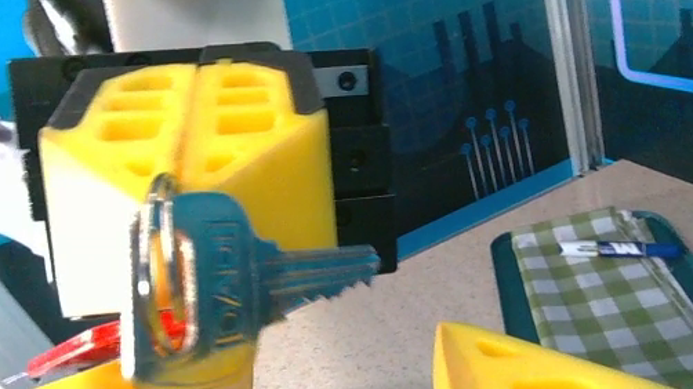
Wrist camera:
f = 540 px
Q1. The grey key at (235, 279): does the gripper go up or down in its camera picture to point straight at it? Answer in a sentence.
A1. Going by the hand-eye camera, the hand must shift toward the grey key at (235, 279) up.

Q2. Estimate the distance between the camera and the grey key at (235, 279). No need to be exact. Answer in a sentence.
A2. The range from the camera to the grey key at (235, 279) is 7cm.

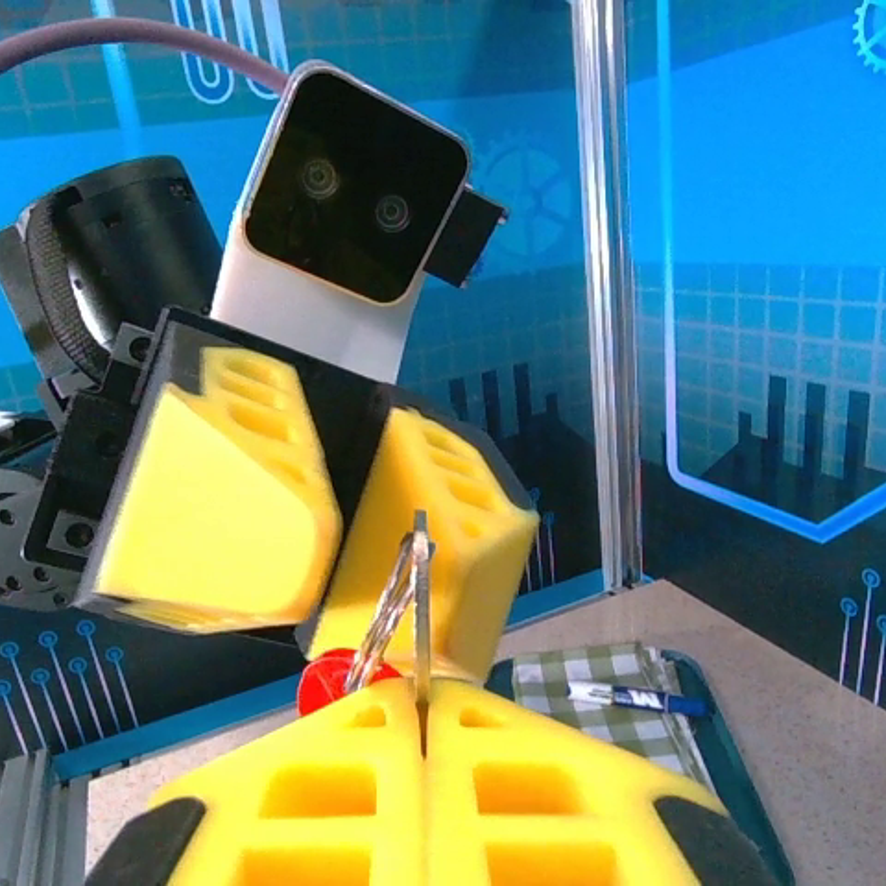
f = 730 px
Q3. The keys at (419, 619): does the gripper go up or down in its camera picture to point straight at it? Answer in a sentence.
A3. Going by the hand-eye camera, the hand must shift toward the keys at (419, 619) up.

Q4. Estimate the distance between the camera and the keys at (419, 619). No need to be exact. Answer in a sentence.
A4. The range from the camera to the keys at (419, 619) is 9cm.

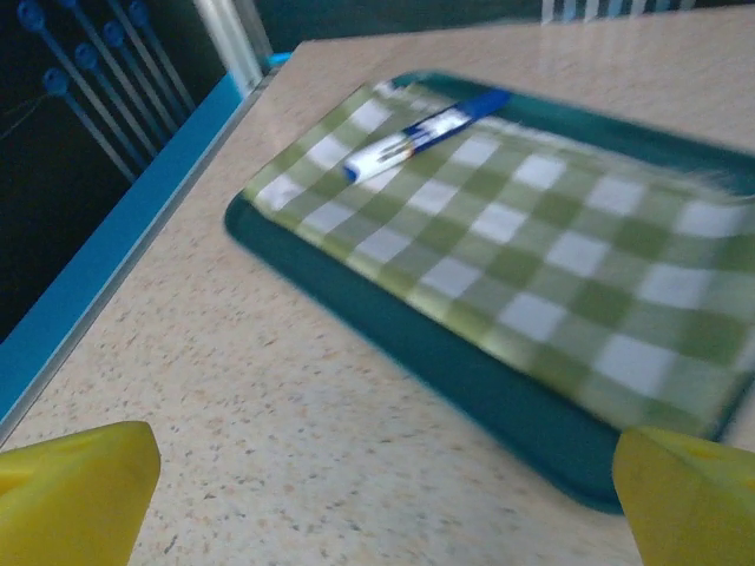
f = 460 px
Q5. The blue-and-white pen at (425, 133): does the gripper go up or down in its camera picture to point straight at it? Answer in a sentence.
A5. Going by the hand-eye camera, the hand must shift toward the blue-and-white pen at (425, 133) up.

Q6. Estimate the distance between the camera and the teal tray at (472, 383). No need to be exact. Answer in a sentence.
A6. The range from the camera to the teal tray at (472, 383) is 21cm.

